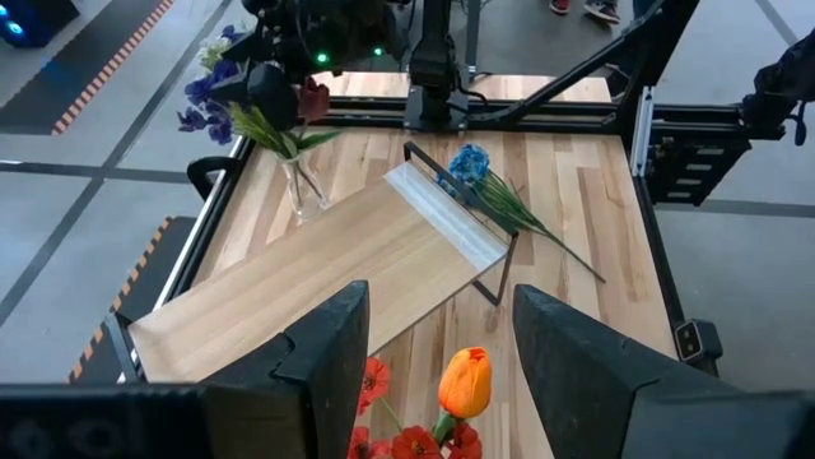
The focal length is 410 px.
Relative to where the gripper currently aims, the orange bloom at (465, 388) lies 24 millimeters right and 121 millimeters down.
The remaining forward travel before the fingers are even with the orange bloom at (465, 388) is 109 millimeters.
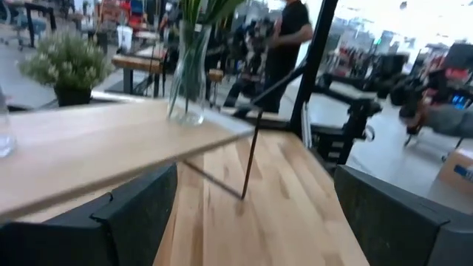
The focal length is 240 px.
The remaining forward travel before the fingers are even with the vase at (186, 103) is 274 millimeters.
